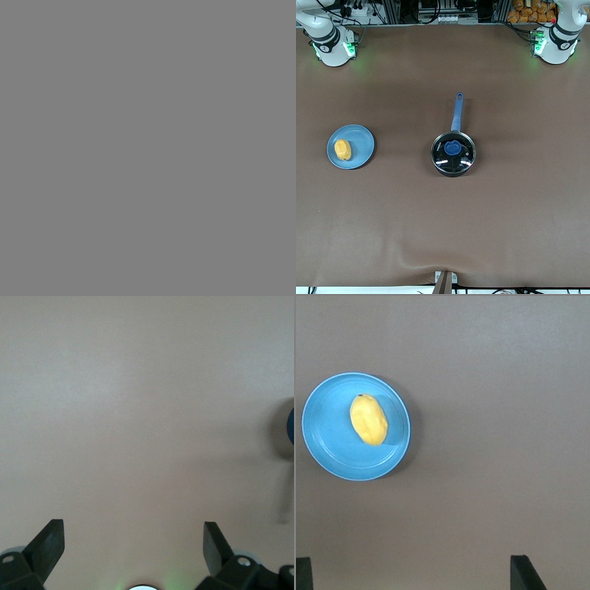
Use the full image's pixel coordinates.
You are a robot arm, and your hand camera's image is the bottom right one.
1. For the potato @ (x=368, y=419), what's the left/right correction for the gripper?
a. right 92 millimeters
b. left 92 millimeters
b
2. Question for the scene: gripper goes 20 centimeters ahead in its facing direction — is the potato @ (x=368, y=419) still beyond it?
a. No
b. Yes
b
